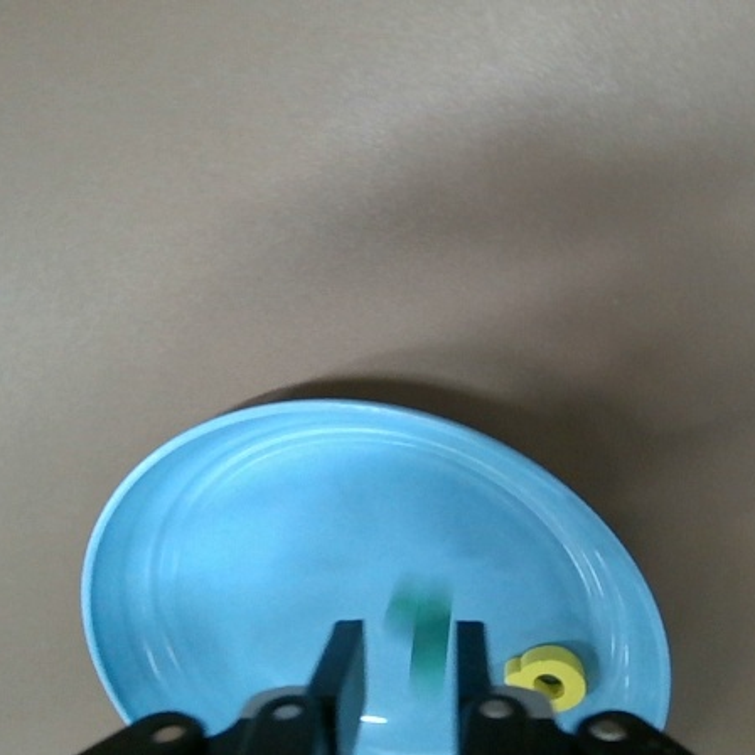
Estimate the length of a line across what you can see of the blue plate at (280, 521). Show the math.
Physical size ≈ 18.8 cm
Edge pixels: (83, 603), (654, 603)
Apparent size = 654 - 83 = 571 px
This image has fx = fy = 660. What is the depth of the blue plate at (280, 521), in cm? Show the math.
Depth = focal length × physical size / apparent size = 660 × 18.8 / 571 = 21.7 cm
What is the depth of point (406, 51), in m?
0.166
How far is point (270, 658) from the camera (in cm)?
24.5
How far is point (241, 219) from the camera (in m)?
0.188
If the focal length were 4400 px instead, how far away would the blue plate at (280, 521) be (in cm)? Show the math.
Depth = focal length × physical size / apparent size = 4400 × 18.8 / 571 = 144.9 cm
